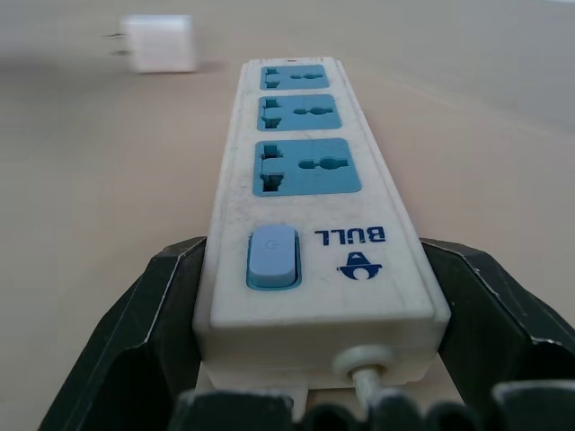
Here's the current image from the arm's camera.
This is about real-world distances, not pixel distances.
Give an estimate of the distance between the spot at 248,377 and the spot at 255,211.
4.1 cm

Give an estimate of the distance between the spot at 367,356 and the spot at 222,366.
3.2 cm

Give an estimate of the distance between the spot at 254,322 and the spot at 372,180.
5.7 cm

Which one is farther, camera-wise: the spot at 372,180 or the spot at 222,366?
the spot at 372,180

